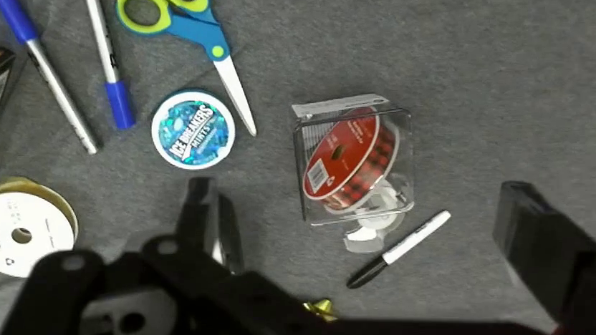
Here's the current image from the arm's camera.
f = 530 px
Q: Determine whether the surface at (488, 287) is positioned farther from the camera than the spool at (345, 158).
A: yep
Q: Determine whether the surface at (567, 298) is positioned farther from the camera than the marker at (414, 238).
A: nope
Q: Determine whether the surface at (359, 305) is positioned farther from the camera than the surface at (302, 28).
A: yep
